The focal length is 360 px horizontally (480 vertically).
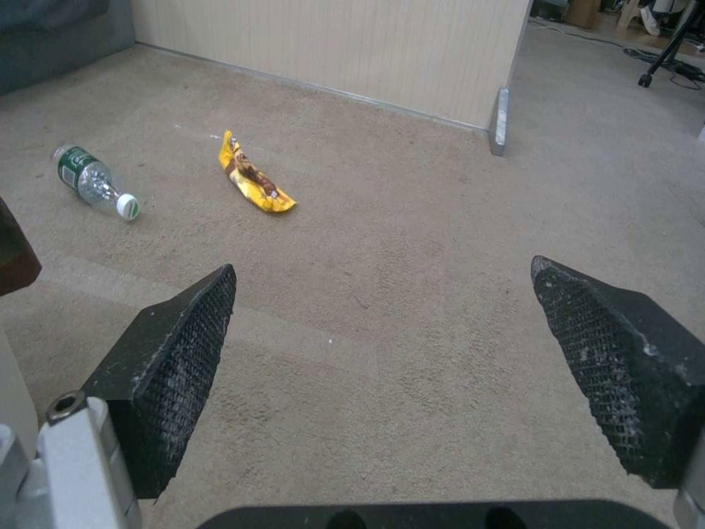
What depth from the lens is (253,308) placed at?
547 mm

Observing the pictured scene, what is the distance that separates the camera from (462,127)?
116.8 centimetres

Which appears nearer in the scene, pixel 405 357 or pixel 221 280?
pixel 221 280

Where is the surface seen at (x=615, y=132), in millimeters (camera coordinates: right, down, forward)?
(1043, -385, 1404)

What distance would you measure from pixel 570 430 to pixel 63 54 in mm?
1324

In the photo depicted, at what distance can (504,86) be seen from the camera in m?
1.09

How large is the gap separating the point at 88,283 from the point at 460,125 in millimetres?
1051

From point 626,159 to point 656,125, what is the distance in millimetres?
515

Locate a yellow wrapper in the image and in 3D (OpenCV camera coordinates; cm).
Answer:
[253,183], at (-20.2, -12.0, 72.7)

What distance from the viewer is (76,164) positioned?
59.1 cm

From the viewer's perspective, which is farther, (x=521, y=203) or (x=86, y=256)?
(x=521, y=203)

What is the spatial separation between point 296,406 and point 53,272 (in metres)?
0.41

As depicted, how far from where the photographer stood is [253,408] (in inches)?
17.39

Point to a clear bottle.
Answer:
(95, 181)

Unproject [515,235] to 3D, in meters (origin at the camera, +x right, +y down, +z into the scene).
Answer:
(0.363, -0.045, 0.798)

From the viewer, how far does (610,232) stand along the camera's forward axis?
879 mm

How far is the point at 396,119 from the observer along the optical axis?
111.3cm

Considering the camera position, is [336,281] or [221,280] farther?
[336,281]

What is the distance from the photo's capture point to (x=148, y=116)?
90.8 centimetres
